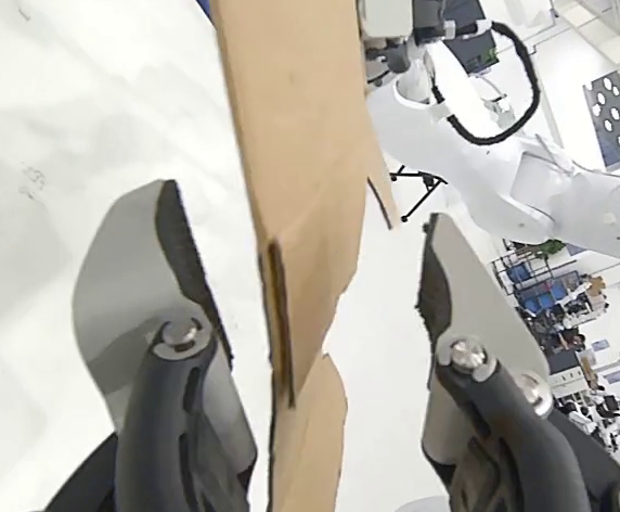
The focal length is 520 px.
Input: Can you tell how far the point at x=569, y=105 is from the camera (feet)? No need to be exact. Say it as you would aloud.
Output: twenty-one feet
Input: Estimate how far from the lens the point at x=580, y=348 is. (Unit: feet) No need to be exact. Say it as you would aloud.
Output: nineteen feet
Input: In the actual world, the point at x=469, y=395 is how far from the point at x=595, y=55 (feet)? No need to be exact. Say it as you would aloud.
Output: twenty-five feet
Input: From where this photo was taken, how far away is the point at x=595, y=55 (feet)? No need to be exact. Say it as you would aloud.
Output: twenty feet
